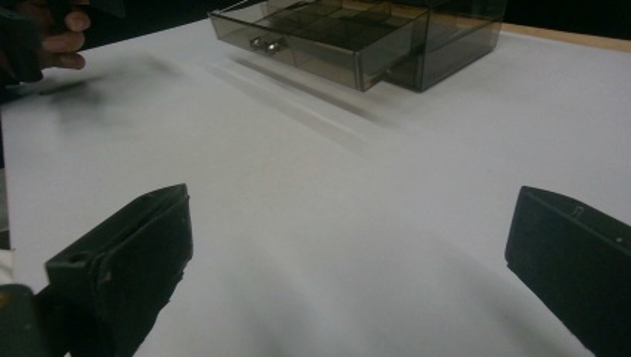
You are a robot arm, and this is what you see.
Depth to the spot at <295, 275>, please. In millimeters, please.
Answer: Around 161 mm
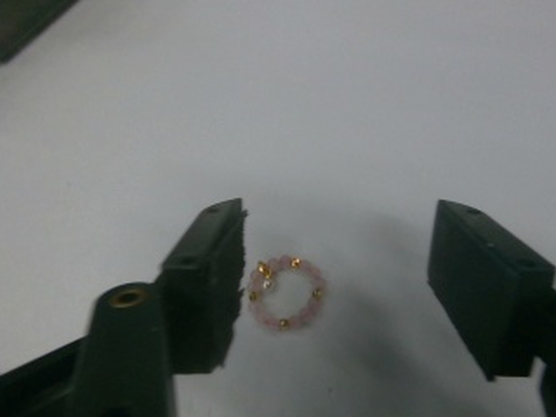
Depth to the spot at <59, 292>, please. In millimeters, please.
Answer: Around 143 mm
